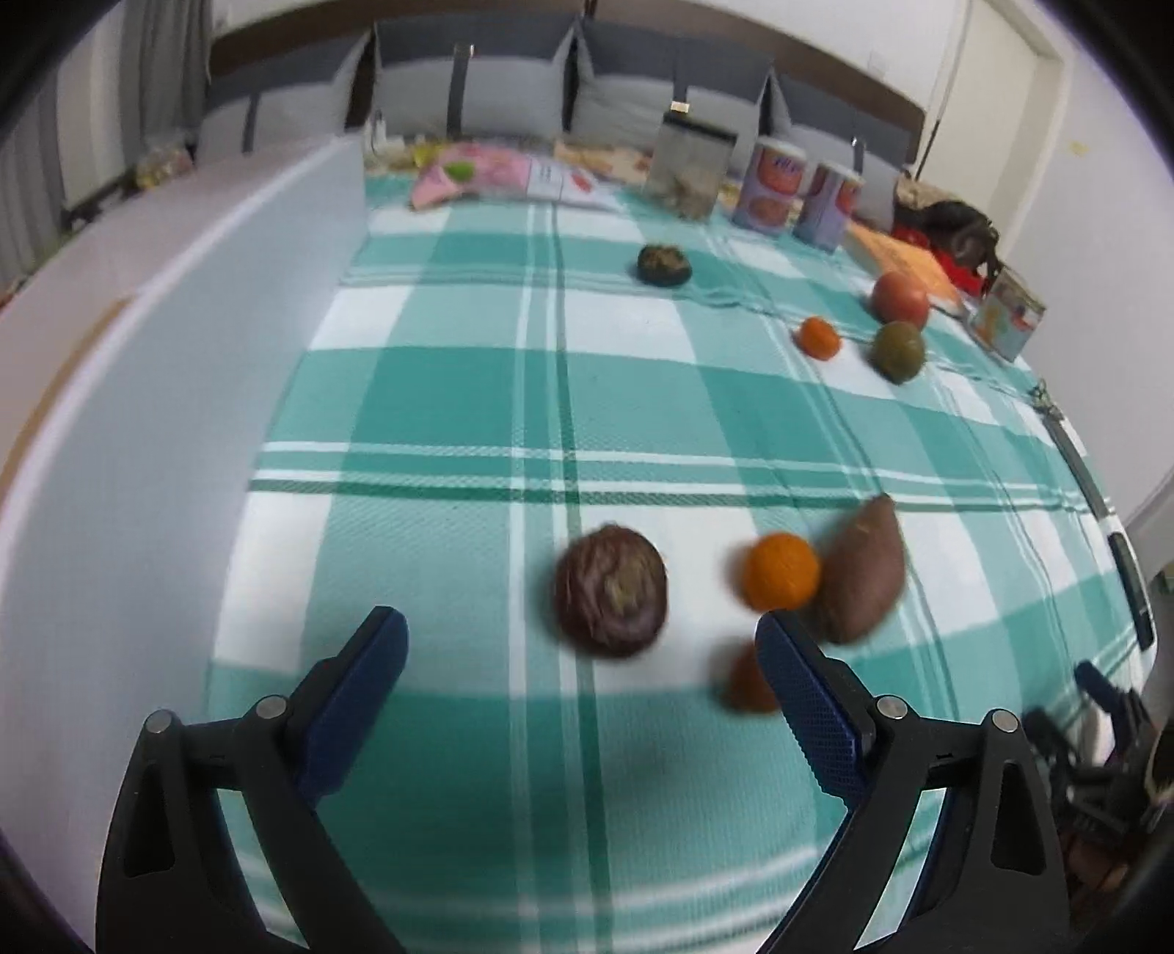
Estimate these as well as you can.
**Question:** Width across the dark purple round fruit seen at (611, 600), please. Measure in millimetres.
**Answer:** Roughly 37 mm.

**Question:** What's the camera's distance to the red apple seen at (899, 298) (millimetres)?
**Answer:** Roughly 331 mm.

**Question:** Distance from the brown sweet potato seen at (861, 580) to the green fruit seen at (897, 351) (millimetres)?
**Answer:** Roughly 235 mm.

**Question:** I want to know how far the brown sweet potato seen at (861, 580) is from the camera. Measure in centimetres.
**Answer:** Roughly 14.0 cm.

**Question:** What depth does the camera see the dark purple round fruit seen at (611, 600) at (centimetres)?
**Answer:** Roughly 13.6 cm.

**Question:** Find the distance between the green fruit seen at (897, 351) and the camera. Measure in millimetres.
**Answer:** Roughly 272 mm.

